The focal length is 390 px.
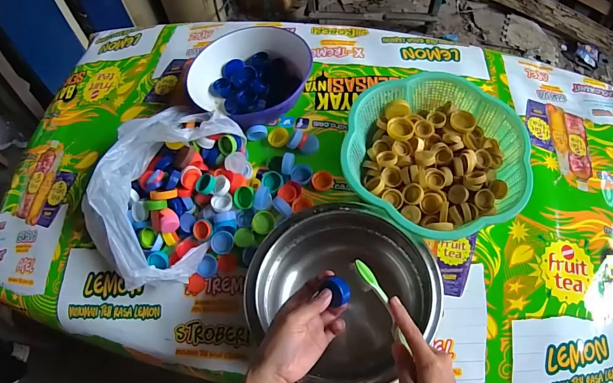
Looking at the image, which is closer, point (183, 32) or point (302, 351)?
point (302, 351)

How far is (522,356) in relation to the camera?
1.414 ft

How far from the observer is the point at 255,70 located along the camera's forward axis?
0.68 metres

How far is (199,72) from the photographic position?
2.086 ft

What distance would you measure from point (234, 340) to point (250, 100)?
38.0cm

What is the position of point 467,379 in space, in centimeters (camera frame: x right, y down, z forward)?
(20.5, 24.2, 43.3)

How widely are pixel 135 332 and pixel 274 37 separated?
54.6cm

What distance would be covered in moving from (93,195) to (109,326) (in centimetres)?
19.5

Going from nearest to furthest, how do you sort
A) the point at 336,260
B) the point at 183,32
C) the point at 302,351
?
the point at 302,351 < the point at 336,260 < the point at 183,32

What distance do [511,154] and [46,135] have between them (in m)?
0.94

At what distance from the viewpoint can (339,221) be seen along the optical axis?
520mm

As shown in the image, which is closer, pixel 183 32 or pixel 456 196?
pixel 456 196

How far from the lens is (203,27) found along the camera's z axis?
2.641ft

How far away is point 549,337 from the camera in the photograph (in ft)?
1.43

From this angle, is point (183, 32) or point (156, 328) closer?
point (156, 328)

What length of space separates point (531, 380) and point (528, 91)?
0.52 meters

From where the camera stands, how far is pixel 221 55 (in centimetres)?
67.9

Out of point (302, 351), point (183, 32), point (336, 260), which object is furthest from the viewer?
point (183, 32)

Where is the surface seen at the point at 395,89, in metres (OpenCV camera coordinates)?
(0.131, -0.157, 0.571)

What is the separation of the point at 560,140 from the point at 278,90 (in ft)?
1.65

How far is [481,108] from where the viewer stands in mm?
551

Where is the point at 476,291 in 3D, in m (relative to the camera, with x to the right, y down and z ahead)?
(0.230, 0.133, 0.484)

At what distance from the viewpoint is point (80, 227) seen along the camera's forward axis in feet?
1.97
